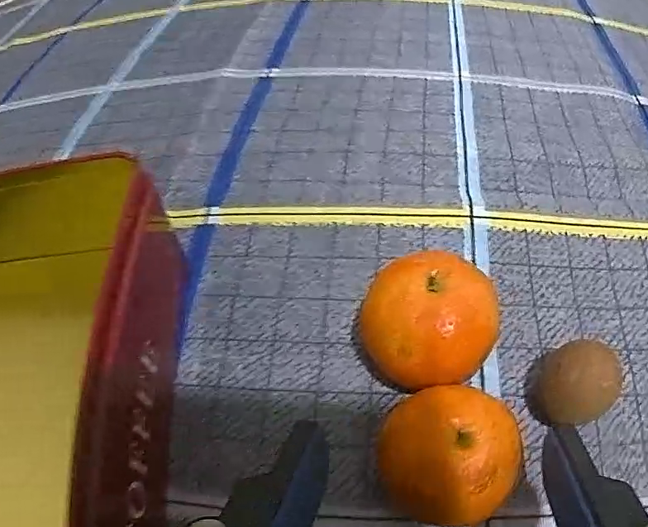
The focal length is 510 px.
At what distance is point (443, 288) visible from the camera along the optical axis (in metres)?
0.13

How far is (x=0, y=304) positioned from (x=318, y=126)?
164 millimetres

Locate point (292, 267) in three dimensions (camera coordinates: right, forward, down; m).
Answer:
(-0.011, 0.182, 0.001)

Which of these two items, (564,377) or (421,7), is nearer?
(564,377)

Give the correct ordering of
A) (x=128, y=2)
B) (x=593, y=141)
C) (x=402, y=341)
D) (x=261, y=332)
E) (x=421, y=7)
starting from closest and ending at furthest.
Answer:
(x=402, y=341) → (x=261, y=332) → (x=593, y=141) → (x=421, y=7) → (x=128, y=2)

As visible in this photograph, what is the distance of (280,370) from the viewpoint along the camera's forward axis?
158mm

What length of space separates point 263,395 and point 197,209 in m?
0.09

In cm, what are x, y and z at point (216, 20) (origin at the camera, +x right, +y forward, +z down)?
(-8.2, 32.1, -16.8)

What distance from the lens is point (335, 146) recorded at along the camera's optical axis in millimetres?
222

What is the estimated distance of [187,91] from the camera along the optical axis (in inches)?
10.42

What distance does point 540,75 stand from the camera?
0.25 metres

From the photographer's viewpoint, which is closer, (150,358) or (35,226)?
(150,358)

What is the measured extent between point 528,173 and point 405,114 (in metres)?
0.07

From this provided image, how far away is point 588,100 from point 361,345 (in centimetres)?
18.7

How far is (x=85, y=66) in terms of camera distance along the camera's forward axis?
30.6 centimetres

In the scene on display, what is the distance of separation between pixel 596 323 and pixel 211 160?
17.4cm

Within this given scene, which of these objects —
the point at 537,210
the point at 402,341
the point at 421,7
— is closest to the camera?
the point at 402,341

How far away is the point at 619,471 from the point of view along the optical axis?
12.4 centimetres

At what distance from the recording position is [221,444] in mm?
145

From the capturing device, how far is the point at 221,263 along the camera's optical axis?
187mm

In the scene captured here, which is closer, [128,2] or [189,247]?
[189,247]

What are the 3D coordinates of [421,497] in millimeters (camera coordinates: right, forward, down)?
(21, 109, 55)

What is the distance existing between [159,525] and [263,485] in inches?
2.40
